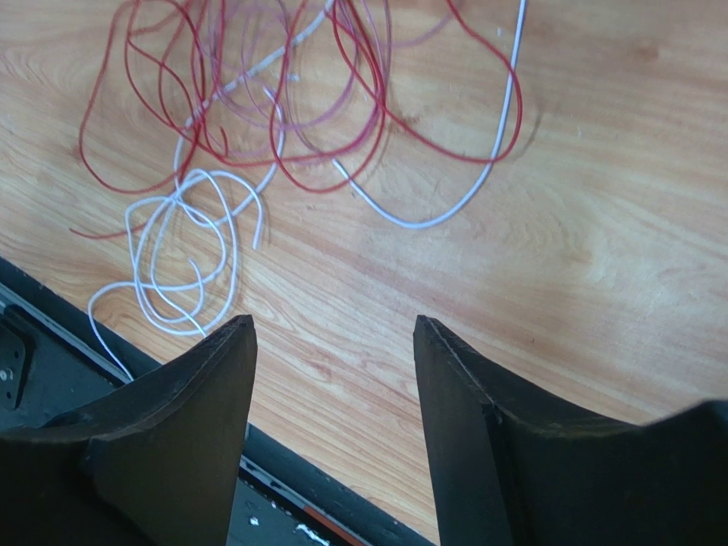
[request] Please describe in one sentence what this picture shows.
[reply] The picture shows tangled red, white and purplish wires or cords lying on a wood-grain surface, with two dark gripper fingers in the foreground and a dark frame-like structure at the lower left.
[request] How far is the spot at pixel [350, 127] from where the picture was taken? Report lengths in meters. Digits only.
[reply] 0.269
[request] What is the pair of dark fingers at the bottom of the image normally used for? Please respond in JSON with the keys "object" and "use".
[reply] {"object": "gripper fingers", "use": "grasping and holding objects"}
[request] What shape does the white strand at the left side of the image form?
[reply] It forms a loose tangle of rounded loops.
